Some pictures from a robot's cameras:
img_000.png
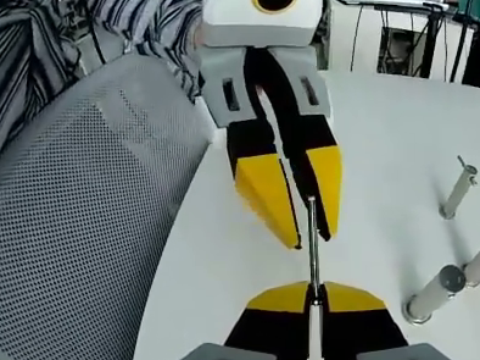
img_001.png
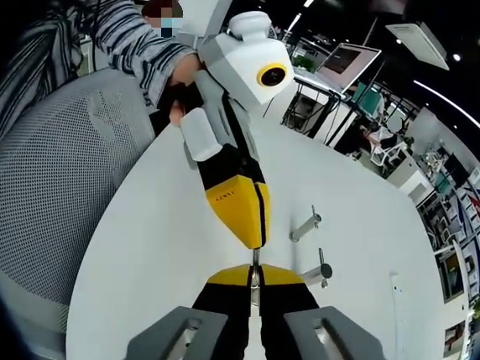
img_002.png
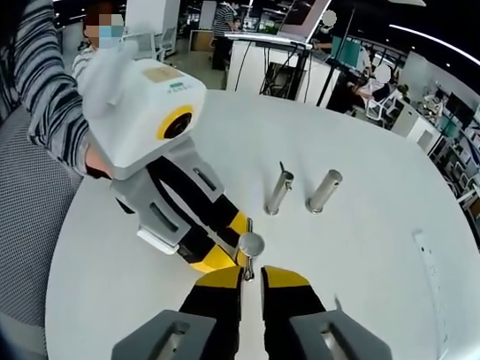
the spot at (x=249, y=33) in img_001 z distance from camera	11.3 cm.
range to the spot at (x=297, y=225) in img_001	28.1 cm.
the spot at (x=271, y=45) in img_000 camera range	15.6 cm.
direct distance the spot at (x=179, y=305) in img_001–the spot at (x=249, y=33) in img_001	27.3 cm.
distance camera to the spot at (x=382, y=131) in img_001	179.0 cm.
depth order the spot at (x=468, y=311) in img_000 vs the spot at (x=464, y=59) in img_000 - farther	The spot at (x=464, y=59) in img_000.
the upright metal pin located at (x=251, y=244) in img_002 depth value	12.7 cm.
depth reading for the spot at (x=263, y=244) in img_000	22.3 cm.
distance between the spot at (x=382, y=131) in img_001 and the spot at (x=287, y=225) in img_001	252.5 cm.
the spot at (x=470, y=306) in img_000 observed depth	12.7 cm.
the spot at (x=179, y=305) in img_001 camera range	15.0 cm.
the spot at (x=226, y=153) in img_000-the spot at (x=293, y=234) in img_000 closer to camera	The spot at (x=293, y=234) in img_000.
